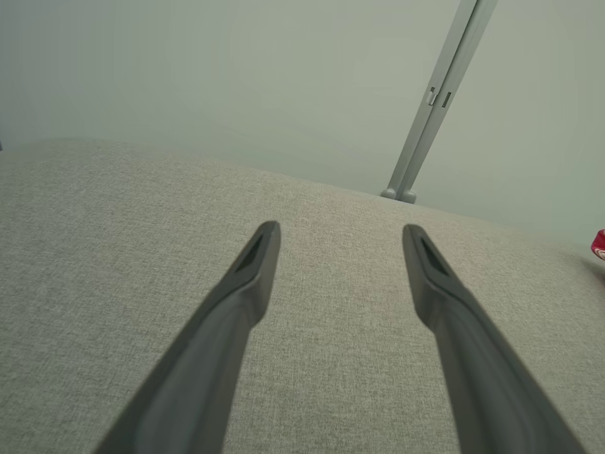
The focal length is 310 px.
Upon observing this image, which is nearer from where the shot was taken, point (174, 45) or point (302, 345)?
point (302, 345)

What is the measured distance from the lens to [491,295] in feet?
0.97

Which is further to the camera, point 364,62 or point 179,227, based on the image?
point 364,62

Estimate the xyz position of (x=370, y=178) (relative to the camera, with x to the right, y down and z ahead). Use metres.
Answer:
(0.171, -0.122, 0.755)

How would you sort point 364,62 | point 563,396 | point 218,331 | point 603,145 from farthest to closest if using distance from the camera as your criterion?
point 603,145 → point 364,62 → point 563,396 → point 218,331

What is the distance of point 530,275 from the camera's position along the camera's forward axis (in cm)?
34.0

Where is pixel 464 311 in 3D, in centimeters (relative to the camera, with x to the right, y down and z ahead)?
(3.8, 2.0, 6.8)

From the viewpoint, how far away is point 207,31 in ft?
1.95

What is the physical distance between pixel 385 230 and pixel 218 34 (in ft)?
1.70

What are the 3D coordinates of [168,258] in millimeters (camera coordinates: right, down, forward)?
(-106, 25, 258)

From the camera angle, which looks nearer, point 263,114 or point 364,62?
point 364,62

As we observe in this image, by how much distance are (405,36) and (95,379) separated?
691 mm

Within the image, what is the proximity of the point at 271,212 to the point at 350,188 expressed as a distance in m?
0.47

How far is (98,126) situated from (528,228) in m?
1.13

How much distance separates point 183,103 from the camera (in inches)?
26.44

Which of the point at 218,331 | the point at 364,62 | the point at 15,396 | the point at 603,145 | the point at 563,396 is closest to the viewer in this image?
the point at 218,331

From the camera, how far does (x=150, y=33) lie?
1.963 feet

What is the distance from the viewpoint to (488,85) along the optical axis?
623 mm

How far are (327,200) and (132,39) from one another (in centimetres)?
53.6

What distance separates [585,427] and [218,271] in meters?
0.30

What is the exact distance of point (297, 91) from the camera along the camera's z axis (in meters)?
0.65

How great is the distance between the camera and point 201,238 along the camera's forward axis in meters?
0.28

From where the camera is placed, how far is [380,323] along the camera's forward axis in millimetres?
243
